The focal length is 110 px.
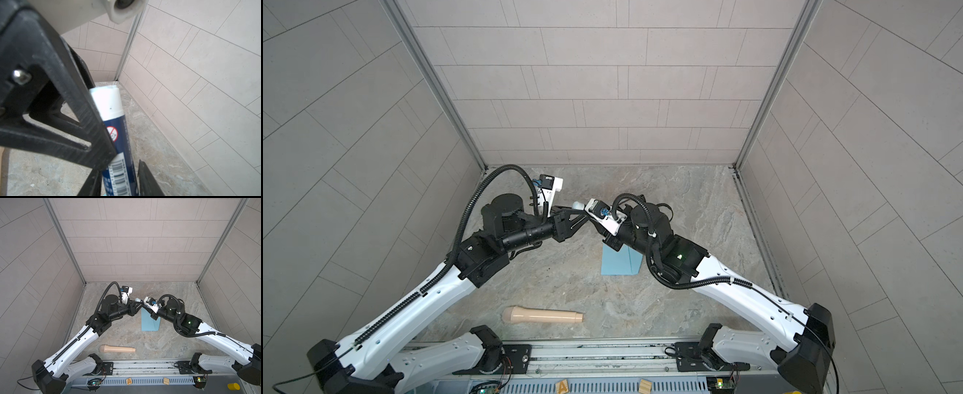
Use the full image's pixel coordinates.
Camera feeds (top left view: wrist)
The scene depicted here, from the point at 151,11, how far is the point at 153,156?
709 millimetres

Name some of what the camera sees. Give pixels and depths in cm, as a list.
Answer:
- glue stick (121,144): 6.9 cm

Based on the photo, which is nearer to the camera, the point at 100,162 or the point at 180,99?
the point at 100,162

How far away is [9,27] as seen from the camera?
0.139 feet

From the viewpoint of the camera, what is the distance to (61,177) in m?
0.303

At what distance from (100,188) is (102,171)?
24 mm

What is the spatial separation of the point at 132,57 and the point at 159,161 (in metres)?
0.612

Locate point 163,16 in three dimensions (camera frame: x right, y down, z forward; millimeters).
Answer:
(161, -383, 605)

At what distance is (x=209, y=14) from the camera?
480mm

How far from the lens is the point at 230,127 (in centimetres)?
46.3

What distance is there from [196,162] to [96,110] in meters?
0.668

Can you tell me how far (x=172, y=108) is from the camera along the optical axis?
0.619m

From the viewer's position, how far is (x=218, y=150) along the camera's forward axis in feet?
1.619

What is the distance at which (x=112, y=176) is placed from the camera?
0.226 feet

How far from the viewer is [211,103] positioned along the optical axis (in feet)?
1.634

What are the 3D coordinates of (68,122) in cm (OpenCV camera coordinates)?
(-5.3, 2.0, 8.7)

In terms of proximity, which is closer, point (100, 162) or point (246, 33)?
point (100, 162)

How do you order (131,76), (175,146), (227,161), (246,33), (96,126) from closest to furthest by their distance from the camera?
(96,126) → (246,33) → (227,161) → (175,146) → (131,76)
